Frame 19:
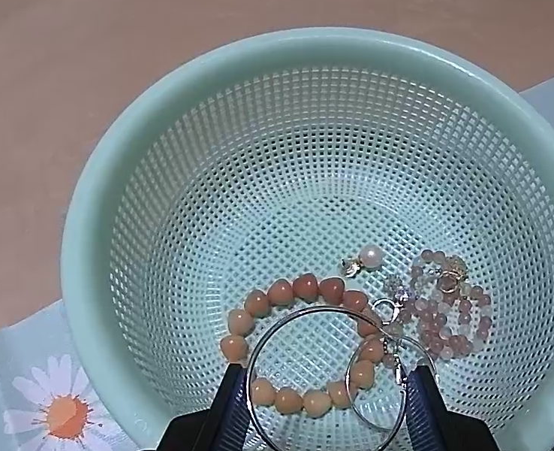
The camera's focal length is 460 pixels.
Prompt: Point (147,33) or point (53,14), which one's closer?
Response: point (147,33)

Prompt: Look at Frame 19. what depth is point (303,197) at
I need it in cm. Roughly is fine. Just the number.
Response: 25

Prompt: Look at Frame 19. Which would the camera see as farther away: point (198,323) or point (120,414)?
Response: point (198,323)

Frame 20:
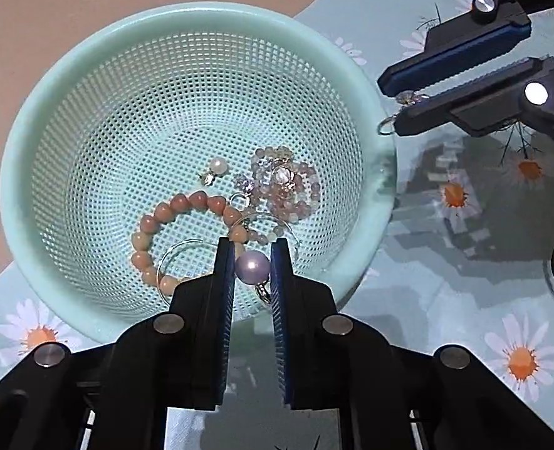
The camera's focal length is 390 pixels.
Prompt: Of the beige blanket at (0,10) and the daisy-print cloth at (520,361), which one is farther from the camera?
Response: beige blanket

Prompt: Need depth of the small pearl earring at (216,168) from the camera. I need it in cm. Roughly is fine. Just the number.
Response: 25

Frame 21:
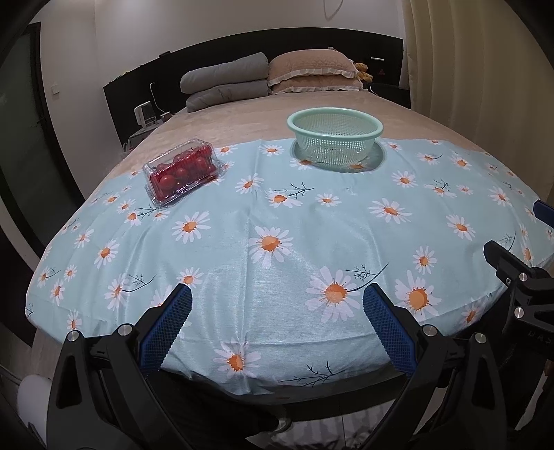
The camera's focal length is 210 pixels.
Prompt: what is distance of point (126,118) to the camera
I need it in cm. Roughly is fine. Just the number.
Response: 158

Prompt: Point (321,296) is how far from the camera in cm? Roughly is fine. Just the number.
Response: 21

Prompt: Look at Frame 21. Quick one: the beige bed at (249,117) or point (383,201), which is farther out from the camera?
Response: beige bed at (249,117)

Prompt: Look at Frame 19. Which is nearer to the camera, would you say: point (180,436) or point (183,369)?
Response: point (180,436)

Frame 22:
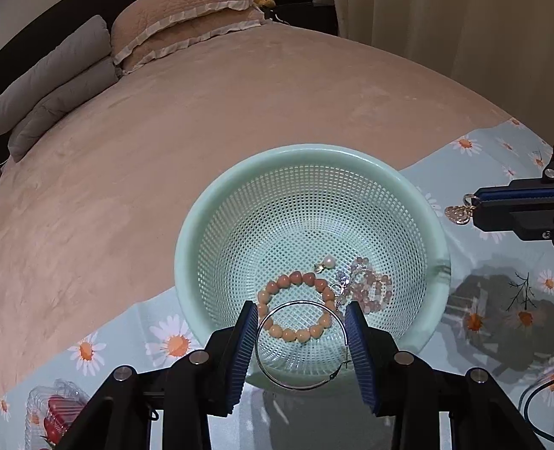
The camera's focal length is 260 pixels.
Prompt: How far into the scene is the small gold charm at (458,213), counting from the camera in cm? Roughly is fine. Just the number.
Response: 11

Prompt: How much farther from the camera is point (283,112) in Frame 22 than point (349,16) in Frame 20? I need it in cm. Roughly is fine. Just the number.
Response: 11

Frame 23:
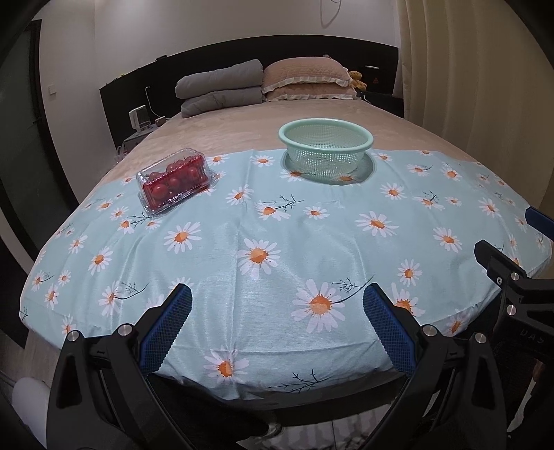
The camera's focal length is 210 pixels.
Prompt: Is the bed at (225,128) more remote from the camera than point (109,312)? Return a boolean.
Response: true

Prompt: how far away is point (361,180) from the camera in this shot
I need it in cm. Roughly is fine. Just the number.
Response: 41

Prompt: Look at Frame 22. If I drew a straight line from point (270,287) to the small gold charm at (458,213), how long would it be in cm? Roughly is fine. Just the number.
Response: 17

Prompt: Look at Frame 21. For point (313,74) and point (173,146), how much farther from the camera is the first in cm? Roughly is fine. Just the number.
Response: 54

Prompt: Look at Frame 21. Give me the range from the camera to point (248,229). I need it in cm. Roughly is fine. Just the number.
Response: 29

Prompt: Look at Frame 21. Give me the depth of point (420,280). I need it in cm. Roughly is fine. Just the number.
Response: 21

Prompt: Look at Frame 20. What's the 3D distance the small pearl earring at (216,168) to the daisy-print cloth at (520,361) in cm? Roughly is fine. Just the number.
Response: 24

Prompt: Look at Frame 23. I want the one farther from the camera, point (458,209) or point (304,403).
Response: point (458,209)

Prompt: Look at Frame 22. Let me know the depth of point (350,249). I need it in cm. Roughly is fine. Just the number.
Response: 26

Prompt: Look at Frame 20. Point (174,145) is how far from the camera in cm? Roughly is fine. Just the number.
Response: 26

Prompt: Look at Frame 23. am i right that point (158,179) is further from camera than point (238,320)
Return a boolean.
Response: true

